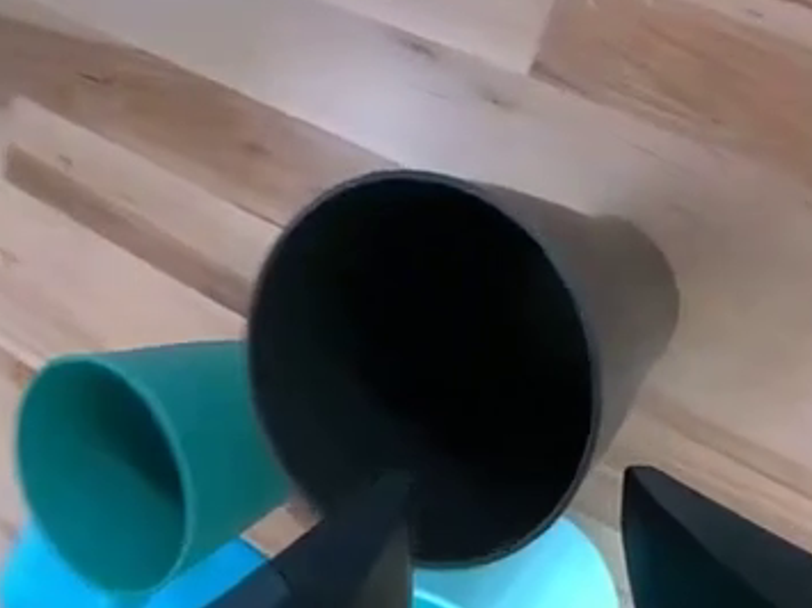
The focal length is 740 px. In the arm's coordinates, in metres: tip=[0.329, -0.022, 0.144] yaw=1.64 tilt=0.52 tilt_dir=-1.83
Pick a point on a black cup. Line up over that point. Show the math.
Black cup: pixel (467, 309)
Going straight down, the gripper lands at: (716, 347)
Error right in the picture ~ -0.072 m
Error up in the picture ~ 0.012 m
Picture right, in the arm's axes = (cos(yaw), sin(yaw)) = (cos(1.64), sin(1.64)) = (-0.069, 0.998)
Picture up, in the arm's axes = (-sin(yaw), cos(yaw)) = (-0.998, -0.069)
Move = error right * picture right + error up * picture up = -0.072 * (-0.069, 0.998) + 0.012 * (-0.998, -0.069) = (-0.007, -0.073) m
New position = tip + move = (0.329, -0.022) + (-0.007, -0.073) = (0.322, -0.095) m
Length of the move = sqrt((-0.007)**2 + (-0.073)**2) = 0.073 m
Already lined up (within 0.02 m)? 0.073 >= 0.02, so no
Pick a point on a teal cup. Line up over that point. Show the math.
Teal cup: pixel (152, 476)
Going straight down, the gripper lands at: (716, 347)
Error right in the picture ~ -0.193 m
Error up in the picture ~ -0.057 m
Picture right, in the arm's axes = (cos(yaw), sin(yaw)) = (cos(1.64), sin(1.64)) = (-0.069, 0.998)
Picture up, in the arm's axes = (-sin(yaw), cos(yaw)) = (-0.998, -0.069)
Move = error right * picture right + error up * picture up = -0.193 * (-0.069, 0.998) + (-0.057) * (-0.998, -0.069) = (0.070, -0.189) m
New position = tip + move = (0.329, -0.022) + (0.070, -0.189) = (0.399, -0.211) m
Length of the move = sqrt(0.070**2 + (-0.189)**2) = 0.202 m
Already lined up (within 0.02 m)? 0.202 >= 0.02, so no
